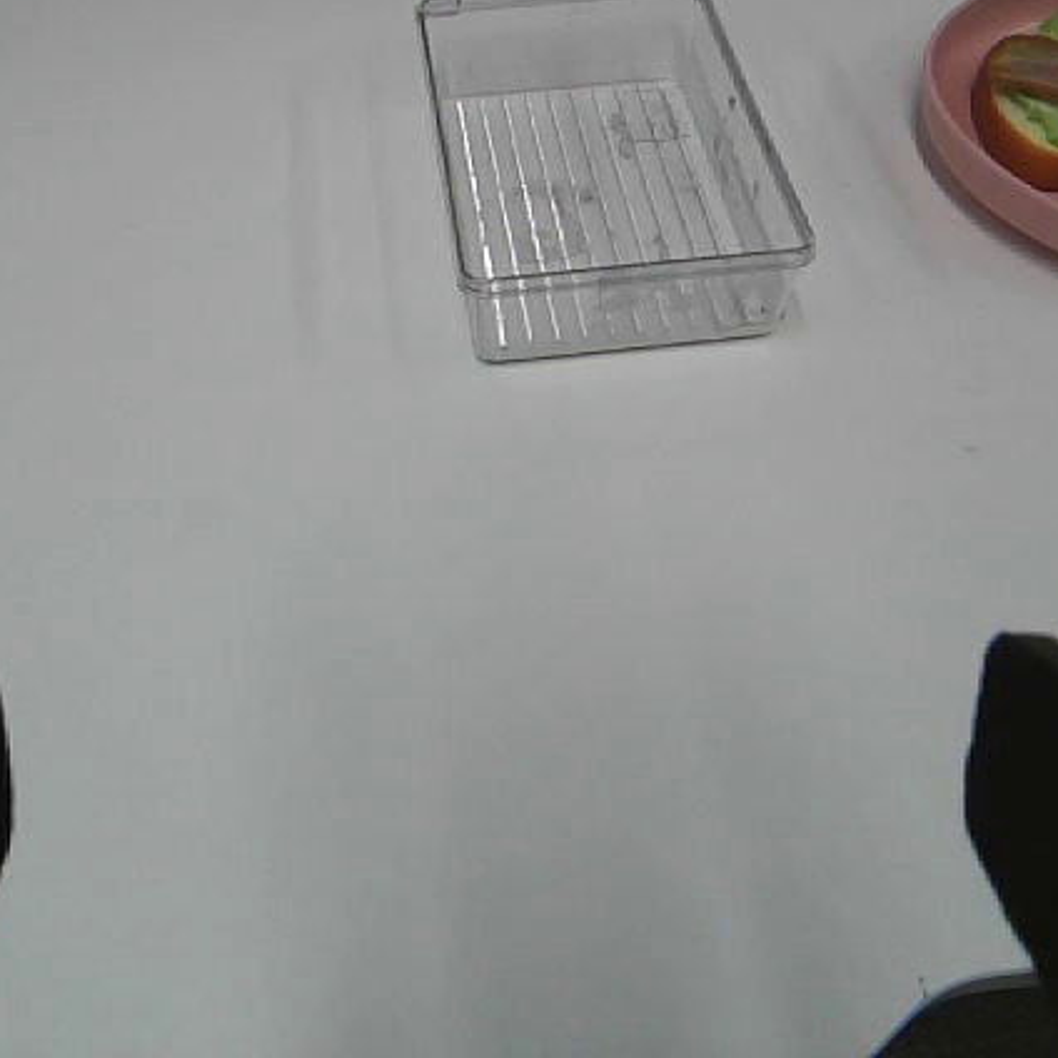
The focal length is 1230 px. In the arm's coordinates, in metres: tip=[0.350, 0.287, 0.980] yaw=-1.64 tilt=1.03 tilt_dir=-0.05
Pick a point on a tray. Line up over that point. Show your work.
Tray: at (772, 198)
Where the gripper would land: below the picture
Offset right in the picture: about 0.115 m
Offset up in the picture: about 0.321 m
Picture right, in the arm's axes = (cos(yaw), sin(yaw)) = (cos(-1.64), sin(-1.64)) = (-0.069, -0.998)
Picture up, in the arm's axes = (-sin(yaw), cos(yaw)) = (0.998, -0.069)
Move = offset right * picture right + offset up * picture up = 0.115 * (-0.069, -0.998) + 0.321 * (0.998, -0.069) = (0.312, -0.137) m
New position = tip + move = (0.350, 0.287) + (0.312, -0.137) = (0.662, 0.150) m
Length of the move = sqrt(0.312^2 + (-0.137)^2) = 0.341 m
Lined up before the move (within 0.02 m)? 0.341 >= 0.02, so no
